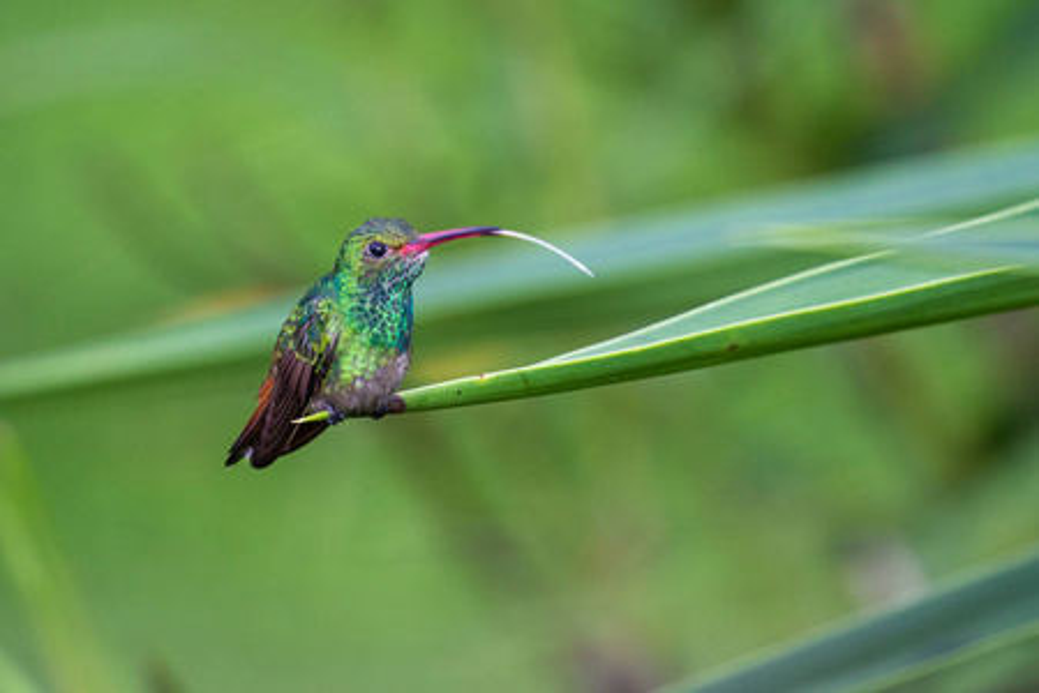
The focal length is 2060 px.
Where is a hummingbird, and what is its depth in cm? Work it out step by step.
Location: (347, 338)
Endpoints: (232, 463), (467, 227)
Size in pixels = √((467 - 232)² + (463 - 227)²) = 333 px
Physical size ≈ 7.6 cm
Depth = focal length · physical size / size in pixels = 2060 · 7.6 / 333 = 47.0 cm
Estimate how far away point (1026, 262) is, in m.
0.401
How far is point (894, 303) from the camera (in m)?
0.401
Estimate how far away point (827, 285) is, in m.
0.420
